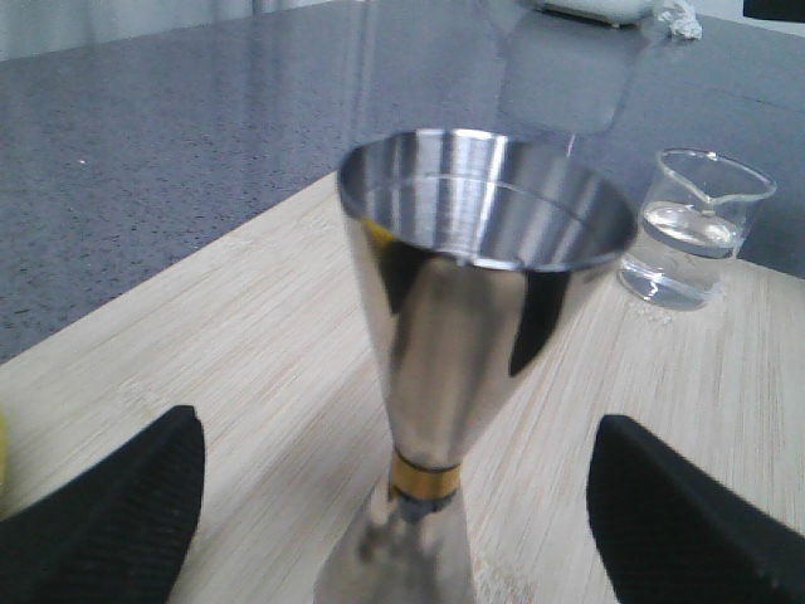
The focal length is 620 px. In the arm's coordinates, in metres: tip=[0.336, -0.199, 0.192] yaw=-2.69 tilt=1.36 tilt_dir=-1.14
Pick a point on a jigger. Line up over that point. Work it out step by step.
Jigger: at (482, 235)
Spot straight below the gripper: (400, 452)
Gap right in the picture ≈ 0.011 m
Gap up in the picture ≈ 0.017 m
Picture right, in the arm's axes = (cos(yaw), sin(yaw)) = (cos(-2.69), sin(-2.69)) = (-0.900, -0.436)
Picture up, in the arm's axes = (-sin(yaw), cos(yaw)) = (0.436, -0.900)
Move = gap right * picture right + gap up * picture up = 0.011 * (-0.900, -0.436) + 0.017 * (0.436, -0.900) = (-0.002, -0.020) m
Goal = tip + move = (0.336, -0.199) + (-0.002, -0.020) = (0.334, -0.219) m
Distance to move = sqrt((-0.002)^2 + (-0.020)^2) = 0.02010 m
Lined up to begin with (within 0.02 m)? 0.02010 >= 0.02, so no
